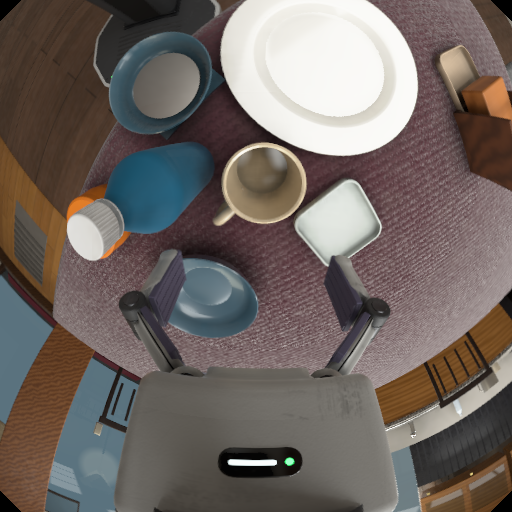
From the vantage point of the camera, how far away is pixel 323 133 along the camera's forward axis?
8.34 inches

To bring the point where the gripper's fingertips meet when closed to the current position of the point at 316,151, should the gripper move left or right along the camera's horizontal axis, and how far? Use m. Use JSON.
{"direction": "right", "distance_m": 0.073}

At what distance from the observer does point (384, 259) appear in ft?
1.08

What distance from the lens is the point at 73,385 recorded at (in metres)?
1.02

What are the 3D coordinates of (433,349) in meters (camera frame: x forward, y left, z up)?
(0.567, -0.714, -0.376)

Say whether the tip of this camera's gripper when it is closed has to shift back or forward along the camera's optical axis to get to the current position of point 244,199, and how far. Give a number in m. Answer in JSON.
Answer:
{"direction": "forward", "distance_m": 0.089}

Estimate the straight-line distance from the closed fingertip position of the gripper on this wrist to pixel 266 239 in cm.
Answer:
17.7

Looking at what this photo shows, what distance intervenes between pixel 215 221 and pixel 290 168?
10.5cm

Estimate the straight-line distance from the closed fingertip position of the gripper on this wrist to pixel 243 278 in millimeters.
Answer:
154

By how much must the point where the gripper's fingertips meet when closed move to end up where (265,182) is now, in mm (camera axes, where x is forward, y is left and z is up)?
(122, -12, 102)

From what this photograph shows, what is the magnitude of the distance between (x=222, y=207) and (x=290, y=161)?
9.7cm

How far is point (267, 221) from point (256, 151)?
0.10 metres

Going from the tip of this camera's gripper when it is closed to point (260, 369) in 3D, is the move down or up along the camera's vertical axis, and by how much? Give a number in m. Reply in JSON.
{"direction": "down", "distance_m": 0.028}

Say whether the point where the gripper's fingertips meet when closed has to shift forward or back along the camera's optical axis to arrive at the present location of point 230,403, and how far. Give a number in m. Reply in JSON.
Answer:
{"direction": "back", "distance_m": 0.092}

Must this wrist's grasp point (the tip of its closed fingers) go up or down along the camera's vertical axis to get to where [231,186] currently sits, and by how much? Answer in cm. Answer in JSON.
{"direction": "up", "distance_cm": 7.8}

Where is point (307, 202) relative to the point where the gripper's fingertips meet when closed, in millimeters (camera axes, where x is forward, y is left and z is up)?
(141, -71, 81)

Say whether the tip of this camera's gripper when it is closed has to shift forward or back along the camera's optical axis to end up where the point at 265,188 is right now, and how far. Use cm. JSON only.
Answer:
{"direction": "forward", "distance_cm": 12.6}

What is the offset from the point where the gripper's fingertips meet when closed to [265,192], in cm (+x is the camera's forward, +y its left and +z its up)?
(12.9, -1.2, 9.0)

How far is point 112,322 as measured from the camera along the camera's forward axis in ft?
1.45

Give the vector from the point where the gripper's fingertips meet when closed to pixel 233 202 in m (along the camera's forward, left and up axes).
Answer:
(0.056, 0.021, 0.058)
